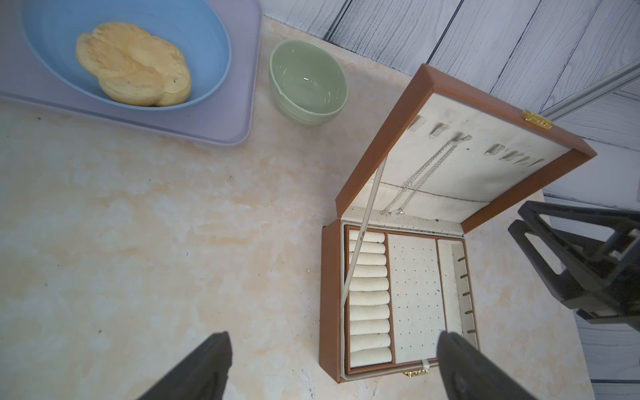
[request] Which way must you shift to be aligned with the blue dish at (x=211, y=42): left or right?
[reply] left
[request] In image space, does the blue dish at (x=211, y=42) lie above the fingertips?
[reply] yes
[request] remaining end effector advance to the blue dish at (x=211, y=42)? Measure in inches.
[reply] approximately 12.4 in
